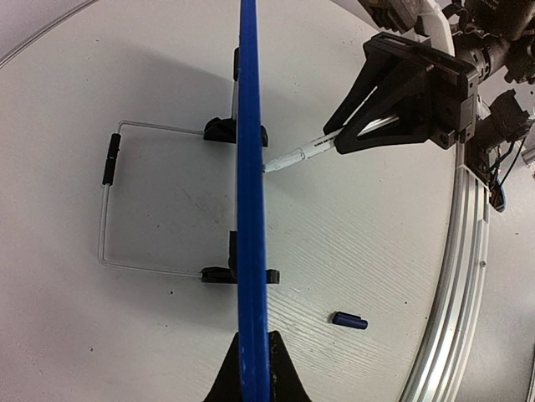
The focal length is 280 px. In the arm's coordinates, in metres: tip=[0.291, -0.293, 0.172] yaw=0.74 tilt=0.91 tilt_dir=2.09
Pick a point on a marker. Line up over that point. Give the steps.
Marker: at (322, 144)
Going straight down, the gripper lands at: (210, 326)
Offset right in the picture ≈ 0.055 m
Offset up in the picture ≈ 0.121 m
Picture right, in the arm's axes = (cos(yaw), sin(yaw)) = (cos(0.74), sin(0.74)) = (0.738, 0.674)
Picture up, in the arm's axes = (-sin(yaw), cos(yaw)) = (-0.674, 0.738)
Move = offset right × picture right + offset up × picture up = 0.055 × (0.738, 0.674) + 0.121 × (-0.674, 0.738) = (-0.041, 0.126) m
Target = tip + move = (0.291, -0.293) + (-0.041, 0.126) = (0.250, -0.167) m
Length of the move = √((-0.041)² + 0.126²) = 0.133 m
Already lined up (within 0.02 m)? 0.133 ≥ 0.02, so no
